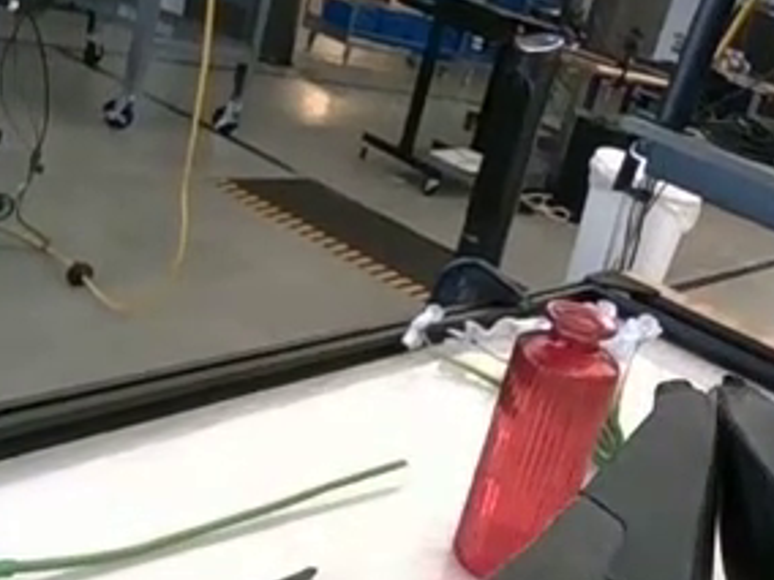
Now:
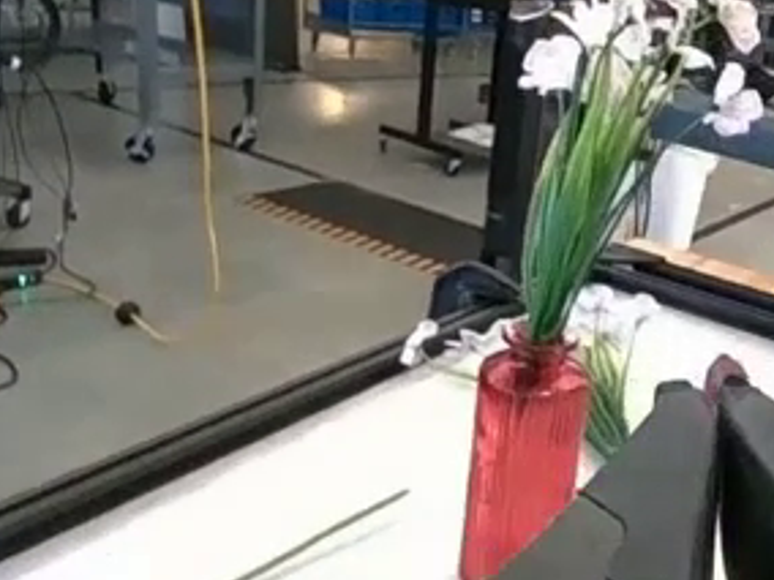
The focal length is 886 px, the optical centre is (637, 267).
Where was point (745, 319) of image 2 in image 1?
[732, 362]
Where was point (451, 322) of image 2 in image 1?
[455, 313]
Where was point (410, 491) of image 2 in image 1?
[406, 462]
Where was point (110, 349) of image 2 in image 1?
[54, 307]
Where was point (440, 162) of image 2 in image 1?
[418, 179]
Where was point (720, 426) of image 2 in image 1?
on the gripper
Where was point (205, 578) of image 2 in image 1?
[199, 512]
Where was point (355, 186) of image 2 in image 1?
[329, 188]
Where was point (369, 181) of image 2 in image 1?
[344, 185]
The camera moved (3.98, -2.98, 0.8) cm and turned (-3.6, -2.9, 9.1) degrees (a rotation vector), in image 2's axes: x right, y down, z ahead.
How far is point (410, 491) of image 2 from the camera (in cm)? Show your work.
Match in image 1: (406, 462)
Lens distortion: small
With the camera's turn undone = (406, 462) rotated by (3.6, 2.9, -9.1) degrees = (484, 432)
Disparity in x = 484 - 410 = 74 px
Pixels from centre = 484 - 637 = -153 px
Depth = (focal length * move right - pixels from centre * move ahead) / disparity = (886 * 3.98 - (-153) * 0.8) / 74 = (3526.28 - (-122.4)) / 74 = 3648.68 / 74 = 49.3 cm
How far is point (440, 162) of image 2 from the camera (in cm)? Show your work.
Match in image 1: (418, 179)
Lens distortion: small
With the camera's turn undone = (418, 179) rotated by (3.6, 2.9, -9.1) degrees = (448, 156)
Disparity in x = 448 - 440 = 8 px, too small to triangulate
Estimated depth ≈ 440.5 cm
